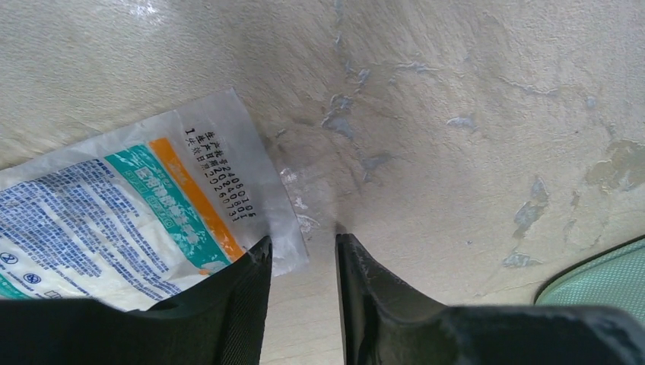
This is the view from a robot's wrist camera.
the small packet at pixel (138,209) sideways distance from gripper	2.5 inches to the left
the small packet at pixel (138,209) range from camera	4.8 inches
